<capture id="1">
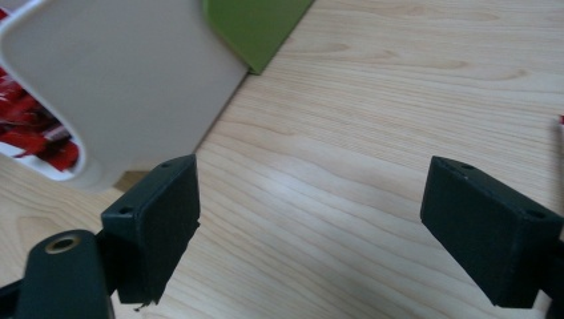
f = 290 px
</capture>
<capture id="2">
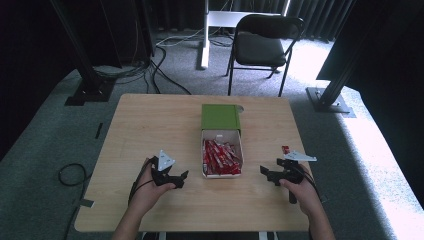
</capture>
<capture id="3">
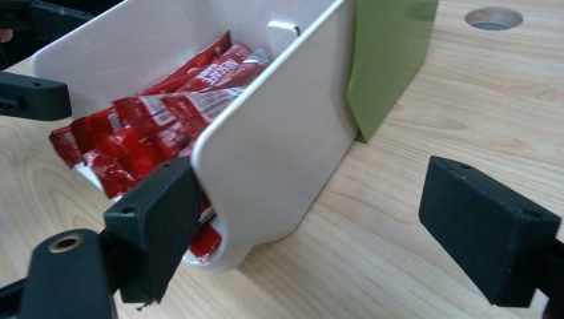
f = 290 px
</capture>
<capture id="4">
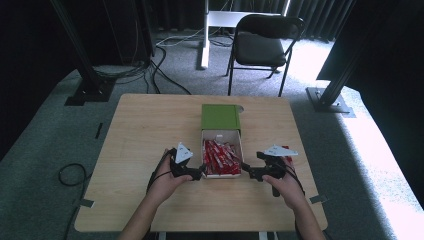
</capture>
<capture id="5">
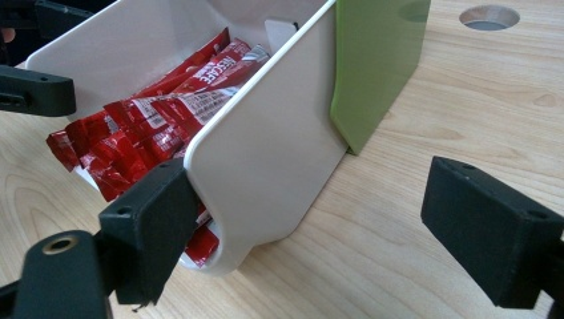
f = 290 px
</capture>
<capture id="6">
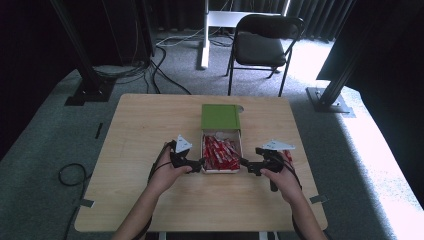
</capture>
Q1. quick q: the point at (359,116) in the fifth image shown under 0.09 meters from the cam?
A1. nope

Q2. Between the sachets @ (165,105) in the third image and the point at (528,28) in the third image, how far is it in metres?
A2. The distance is about 0.337 meters.

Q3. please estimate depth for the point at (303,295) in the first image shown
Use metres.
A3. About 0.135 meters from the camera.

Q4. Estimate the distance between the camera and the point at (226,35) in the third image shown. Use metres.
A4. Roughly 0.225 meters from the viewpoint.

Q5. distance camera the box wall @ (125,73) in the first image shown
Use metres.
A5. About 0.136 meters.

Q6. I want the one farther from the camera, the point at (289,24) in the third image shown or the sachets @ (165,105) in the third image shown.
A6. the point at (289,24) in the third image shown

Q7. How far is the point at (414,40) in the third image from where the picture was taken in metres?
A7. About 0.215 meters from the camera.

